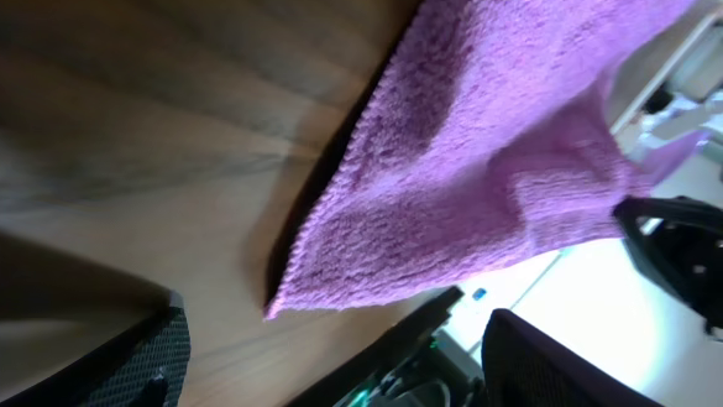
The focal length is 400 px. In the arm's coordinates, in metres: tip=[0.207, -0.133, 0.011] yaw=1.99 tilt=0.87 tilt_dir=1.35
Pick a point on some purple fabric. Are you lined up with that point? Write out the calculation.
Purple fabric: at (485, 176)
Going straight down, the gripper lands at: (250, 245)
Gap right in the picture ≈ 0.119 m
Gap up in the picture ≈ -0.060 m, after correcting for the viewing angle (in raw pixels, the point is above the landing spot)
Picture right, in the arm's axes = (cos(yaw), sin(yaw)) = (cos(1.99), sin(1.99)) = (-0.407, 0.913)
Picture up, in the arm's axes = (-sin(yaw), cos(yaw)) = (-0.913, -0.407)
Move = gap right · picture right + gap up · picture up = 0.119 · (-0.407, 0.913) + (-0.060) · (-0.913, -0.407) = (0.006, 0.133) m
Target = tip + move = (0.207, -0.133) + (0.006, 0.133) = (0.213, 0.000) m
Length of the move = √(0.006² + 0.133²) = 0.133 m
Lined up (within 0.02 m)? 0.133 ≥ 0.02, so no
